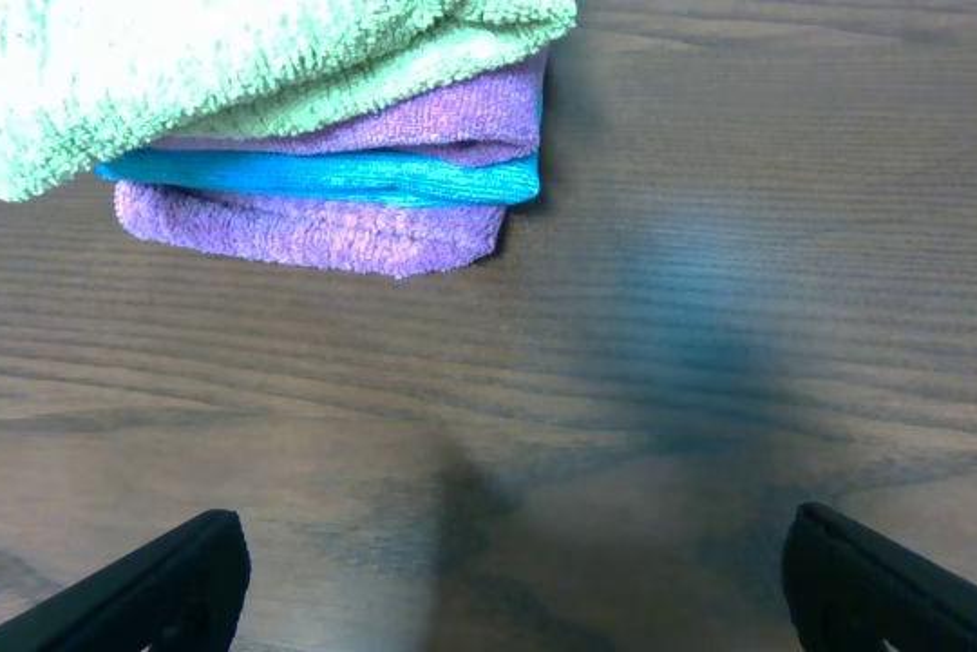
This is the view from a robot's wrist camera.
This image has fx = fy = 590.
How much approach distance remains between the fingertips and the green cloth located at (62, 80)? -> Roughly 78 millimetres.
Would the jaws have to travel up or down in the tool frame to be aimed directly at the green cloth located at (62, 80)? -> Up.
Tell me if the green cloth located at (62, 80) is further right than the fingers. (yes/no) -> no
